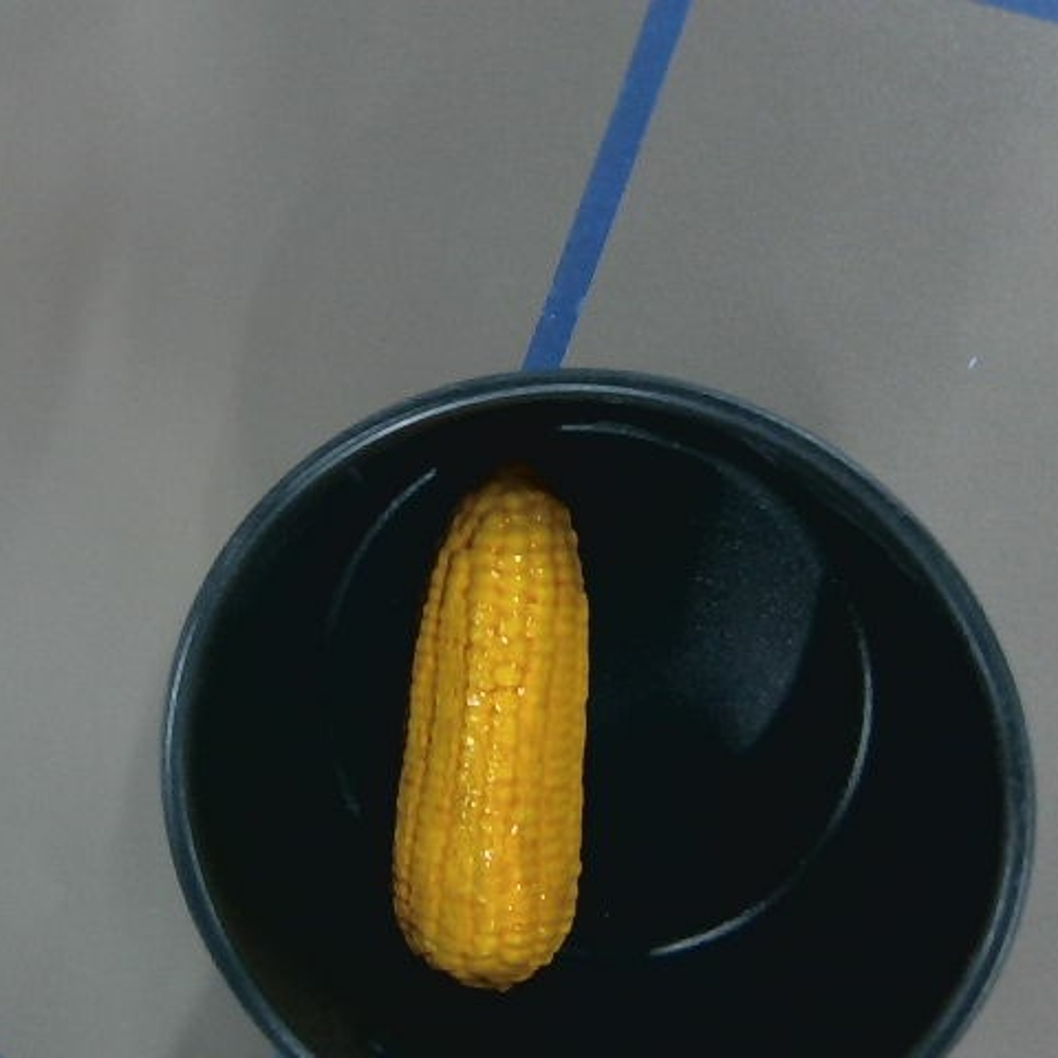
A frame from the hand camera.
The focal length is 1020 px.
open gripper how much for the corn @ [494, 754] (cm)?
4.3 cm
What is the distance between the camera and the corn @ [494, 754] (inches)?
9.4 in
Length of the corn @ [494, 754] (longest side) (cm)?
12.5 cm
